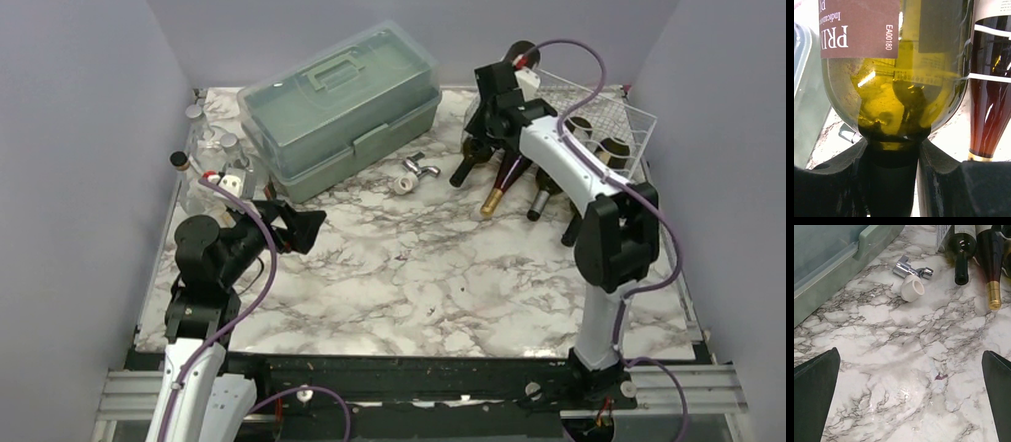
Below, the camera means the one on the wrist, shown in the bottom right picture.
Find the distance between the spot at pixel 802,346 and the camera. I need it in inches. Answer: 15.1 in.
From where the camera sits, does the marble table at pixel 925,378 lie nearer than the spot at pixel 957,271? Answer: Yes.
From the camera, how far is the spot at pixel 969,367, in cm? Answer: 45.7 cm.
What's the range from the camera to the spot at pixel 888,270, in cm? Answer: 51.4 cm.
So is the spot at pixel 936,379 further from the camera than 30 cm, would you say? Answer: Yes.
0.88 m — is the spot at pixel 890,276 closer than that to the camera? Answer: Yes.
